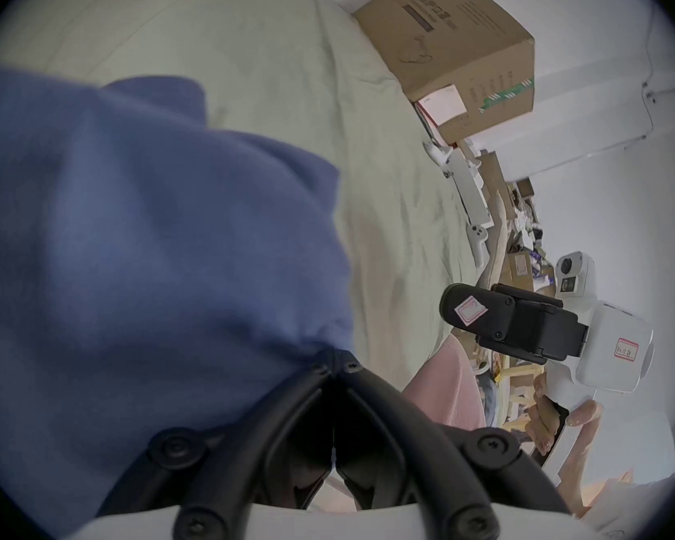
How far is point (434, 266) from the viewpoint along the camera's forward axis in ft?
0.986

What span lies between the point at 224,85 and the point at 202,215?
0.108 meters

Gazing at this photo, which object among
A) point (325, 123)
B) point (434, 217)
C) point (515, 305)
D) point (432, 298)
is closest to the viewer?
point (515, 305)

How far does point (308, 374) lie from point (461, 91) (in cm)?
87.4

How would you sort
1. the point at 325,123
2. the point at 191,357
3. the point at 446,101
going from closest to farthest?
the point at 191,357 → the point at 325,123 → the point at 446,101

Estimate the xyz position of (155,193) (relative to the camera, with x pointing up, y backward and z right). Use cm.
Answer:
(3.0, -7.2, -7.4)

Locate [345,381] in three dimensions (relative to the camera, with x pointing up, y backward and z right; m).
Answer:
(-0.042, -0.081, 0.003)

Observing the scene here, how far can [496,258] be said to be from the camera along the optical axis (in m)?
0.851

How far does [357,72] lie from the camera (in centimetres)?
28.9

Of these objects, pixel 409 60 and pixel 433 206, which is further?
pixel 409 60

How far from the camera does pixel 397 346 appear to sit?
0.197 m

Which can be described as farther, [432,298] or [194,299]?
[432,298]

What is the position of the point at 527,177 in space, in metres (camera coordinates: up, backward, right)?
(0.974, -1.818, 2.081)

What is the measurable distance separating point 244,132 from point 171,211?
0.072m

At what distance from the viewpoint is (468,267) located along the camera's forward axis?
0.489m

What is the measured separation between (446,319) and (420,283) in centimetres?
9.9

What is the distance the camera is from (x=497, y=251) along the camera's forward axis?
2.760ft

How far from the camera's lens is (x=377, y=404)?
0.219 ft

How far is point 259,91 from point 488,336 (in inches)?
9.73

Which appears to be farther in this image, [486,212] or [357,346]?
[486,212]

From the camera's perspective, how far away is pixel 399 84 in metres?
0.530

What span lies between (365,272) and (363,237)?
2.9 centimetres

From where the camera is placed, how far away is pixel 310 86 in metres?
0.182
